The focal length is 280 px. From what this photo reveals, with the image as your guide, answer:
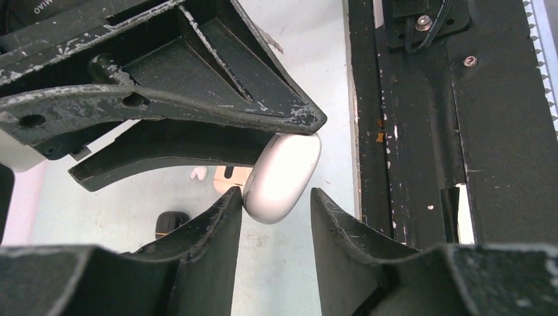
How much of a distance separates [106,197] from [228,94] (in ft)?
1.533

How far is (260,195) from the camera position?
5.02 inches

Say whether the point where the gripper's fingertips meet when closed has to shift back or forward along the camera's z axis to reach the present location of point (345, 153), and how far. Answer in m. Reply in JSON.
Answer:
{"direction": "forward", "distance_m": 0.138}

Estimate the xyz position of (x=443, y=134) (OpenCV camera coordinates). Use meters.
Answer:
(0.140, -0.020, 0.241)

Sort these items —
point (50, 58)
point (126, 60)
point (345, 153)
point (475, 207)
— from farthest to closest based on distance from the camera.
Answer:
point (345, 153)
point (475, 207)
point (126, 60)
point (50, 58)

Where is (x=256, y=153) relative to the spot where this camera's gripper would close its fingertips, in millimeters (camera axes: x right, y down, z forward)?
(-12, -21, 20)

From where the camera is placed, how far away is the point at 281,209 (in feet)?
0.421

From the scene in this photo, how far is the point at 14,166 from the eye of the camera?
13.1cm

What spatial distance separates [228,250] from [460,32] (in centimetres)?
27.2

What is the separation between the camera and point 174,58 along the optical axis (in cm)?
12.1

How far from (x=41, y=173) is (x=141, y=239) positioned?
41.1 cm

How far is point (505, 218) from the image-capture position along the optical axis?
0.208 meters

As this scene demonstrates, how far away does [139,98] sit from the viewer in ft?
0.346

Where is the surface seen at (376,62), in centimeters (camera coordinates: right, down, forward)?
(10.0, -10.0, 29.4)

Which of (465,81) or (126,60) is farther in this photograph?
(465,81)

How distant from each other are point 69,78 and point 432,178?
0.252m

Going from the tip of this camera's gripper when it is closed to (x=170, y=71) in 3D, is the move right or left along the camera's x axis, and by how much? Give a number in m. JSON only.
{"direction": "left", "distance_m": 0.044}

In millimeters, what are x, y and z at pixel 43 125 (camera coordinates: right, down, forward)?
(-83, -11, 97)

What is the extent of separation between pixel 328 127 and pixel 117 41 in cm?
22.7

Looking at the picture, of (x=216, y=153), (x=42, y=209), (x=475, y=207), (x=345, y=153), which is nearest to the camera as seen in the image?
(x=216, y=153)

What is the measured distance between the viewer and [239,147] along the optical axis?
0.169 meters

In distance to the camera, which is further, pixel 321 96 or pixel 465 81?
pixel 321 96

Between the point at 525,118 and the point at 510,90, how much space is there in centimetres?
2.5

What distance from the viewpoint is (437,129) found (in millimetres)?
244

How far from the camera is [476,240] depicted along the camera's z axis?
0.214 metres

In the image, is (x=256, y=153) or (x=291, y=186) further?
(x=256, y=153)

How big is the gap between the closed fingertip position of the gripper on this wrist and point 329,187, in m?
0.148
